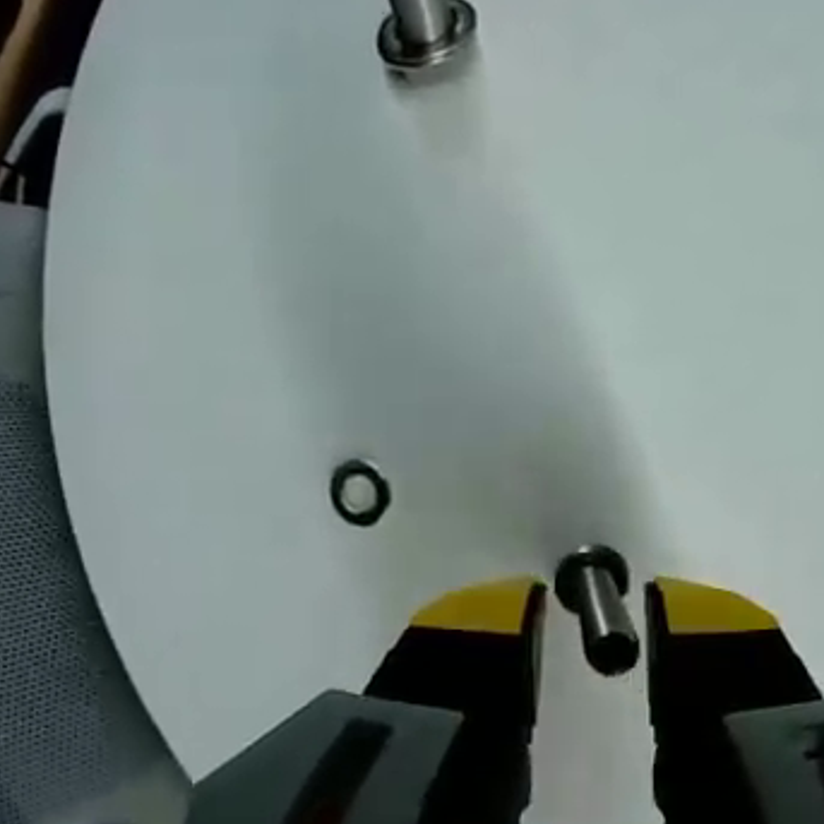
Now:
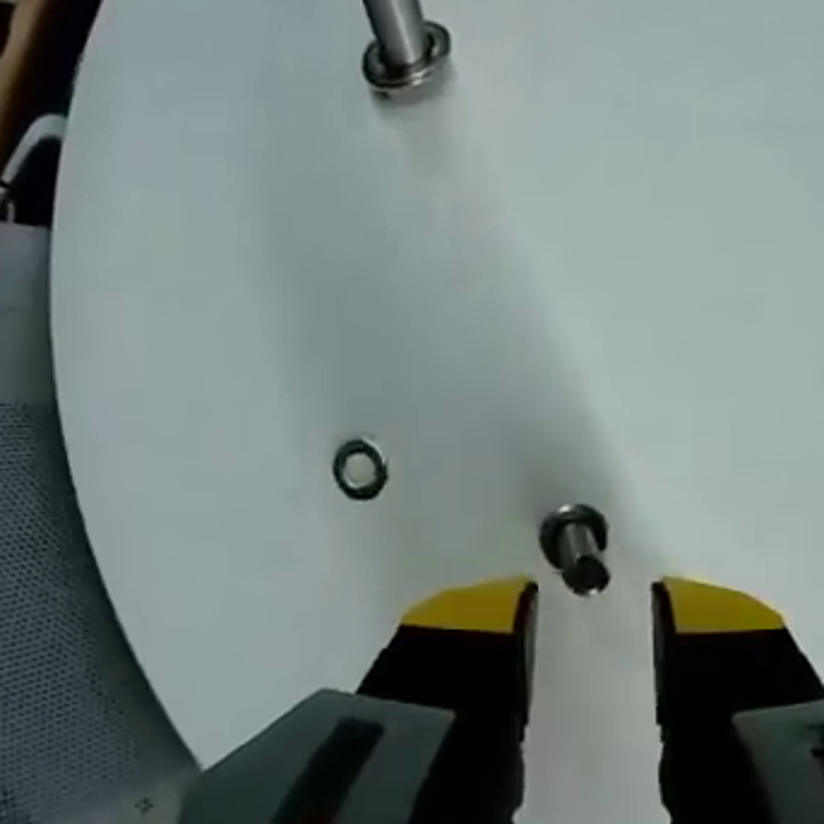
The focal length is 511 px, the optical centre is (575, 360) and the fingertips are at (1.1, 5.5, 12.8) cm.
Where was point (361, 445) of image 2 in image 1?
[361, 467]
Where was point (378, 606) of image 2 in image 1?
[376, 624]
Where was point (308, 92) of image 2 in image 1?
[323, 69]
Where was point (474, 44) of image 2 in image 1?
[500, 23]
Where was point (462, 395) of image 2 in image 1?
[474, 412]
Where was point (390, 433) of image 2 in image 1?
[393, 452]
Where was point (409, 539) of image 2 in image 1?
[410, 564]
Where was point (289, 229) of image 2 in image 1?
[291, 218]
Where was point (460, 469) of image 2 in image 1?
[468, 494]
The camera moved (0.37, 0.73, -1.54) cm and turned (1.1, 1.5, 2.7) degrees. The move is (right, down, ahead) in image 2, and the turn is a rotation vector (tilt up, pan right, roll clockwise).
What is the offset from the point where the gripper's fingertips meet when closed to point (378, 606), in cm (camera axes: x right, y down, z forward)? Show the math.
Same point in image 1: (376, 624)
Lens distortion: too large to triangulate
Depth ≈ 13.7 cm
Right of the camera ≈ -6.2 cm
Down from the camera ≈ 7.7 cm
Offset = (right, down, depth) − fingertips = (-6.2, 7.7, 13.7) − (1.1, 5.5, 12.8) = (-7.3, 2.2, 0.9) cm
Between the fingers? no
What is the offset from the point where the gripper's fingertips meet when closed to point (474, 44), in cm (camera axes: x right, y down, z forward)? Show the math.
Same point in image 1: (500, 23)
Lens distortion: too large to triangulate
Depth ≈ 18.0 cm
Right of the camera ≈ -4.2 cm
Down from the camera ≈ -13.2 cm
Offset = (right, down, depth) − fingertips = (-4.2, -13.2, 18.0) − (1.1, 5.5, 12.8) = (-5.3, -18.7, 5.2) cm
Between the fingers? no
